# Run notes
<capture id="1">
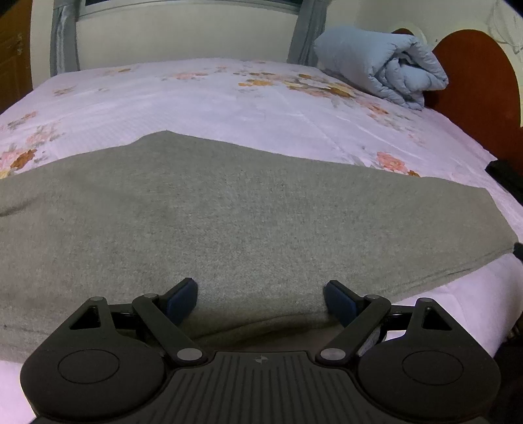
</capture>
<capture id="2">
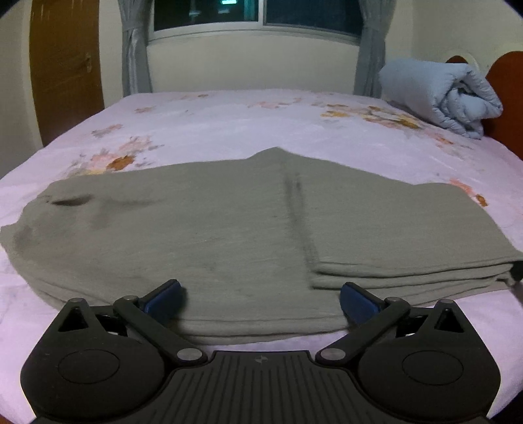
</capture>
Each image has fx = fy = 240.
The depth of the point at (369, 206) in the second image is 24.3cm.
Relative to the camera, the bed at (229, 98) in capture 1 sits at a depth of 45.3cm.
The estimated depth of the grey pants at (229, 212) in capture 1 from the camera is 20.0cm.
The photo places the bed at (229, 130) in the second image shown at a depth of 48.3cm.
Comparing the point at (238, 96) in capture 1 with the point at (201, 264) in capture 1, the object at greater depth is the point at (238, 96) in capture 1.
